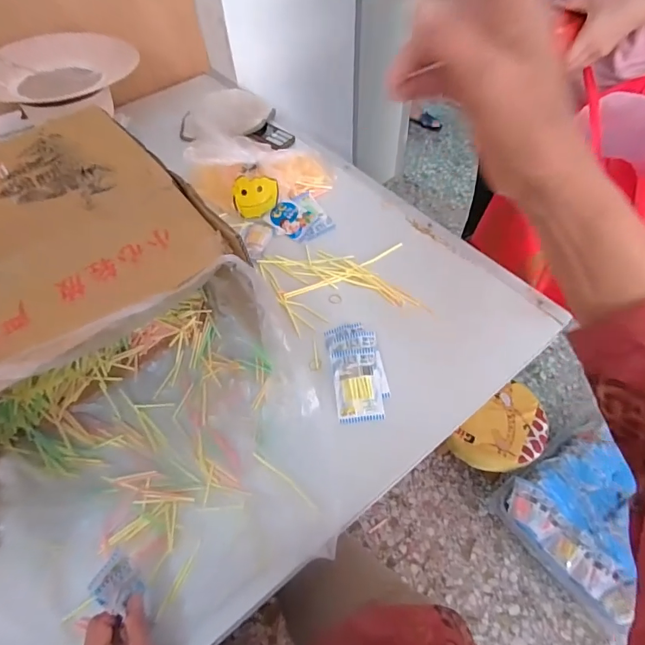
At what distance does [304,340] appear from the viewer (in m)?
0.657

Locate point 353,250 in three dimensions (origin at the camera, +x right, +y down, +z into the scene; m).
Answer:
(0.057, -0.133, 0.774)

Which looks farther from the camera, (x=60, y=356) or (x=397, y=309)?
(x=397, y=309)

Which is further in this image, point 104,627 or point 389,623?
point 389,623

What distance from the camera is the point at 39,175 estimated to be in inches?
18.89

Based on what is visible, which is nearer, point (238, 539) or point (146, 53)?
point (238, 539)

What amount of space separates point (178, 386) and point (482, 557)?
0.901m

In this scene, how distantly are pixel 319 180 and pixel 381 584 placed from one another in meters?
0.708

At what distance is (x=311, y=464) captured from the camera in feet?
1.793

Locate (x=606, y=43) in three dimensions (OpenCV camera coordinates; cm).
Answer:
(40.9, -40.4, 61.0)

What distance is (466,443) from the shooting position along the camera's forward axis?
104.6cm

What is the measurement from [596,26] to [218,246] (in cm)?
62.4

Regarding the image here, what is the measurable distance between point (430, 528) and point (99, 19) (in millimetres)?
1547

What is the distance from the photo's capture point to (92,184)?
46.7cm

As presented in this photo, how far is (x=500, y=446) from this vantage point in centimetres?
104.8

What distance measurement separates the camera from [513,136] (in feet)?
0.734

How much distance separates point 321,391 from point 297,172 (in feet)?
1.512

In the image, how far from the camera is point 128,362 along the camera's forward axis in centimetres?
62.9

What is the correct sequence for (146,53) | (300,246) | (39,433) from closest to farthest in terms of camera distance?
(39,433) < (300,246) < (146,53)

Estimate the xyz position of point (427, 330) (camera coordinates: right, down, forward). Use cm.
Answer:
(17.5, 1.3, 69.9)

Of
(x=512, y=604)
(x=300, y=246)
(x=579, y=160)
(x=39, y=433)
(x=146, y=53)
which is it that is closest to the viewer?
(x=579, y=160)

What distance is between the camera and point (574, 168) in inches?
8.80

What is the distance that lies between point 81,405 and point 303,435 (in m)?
0.326
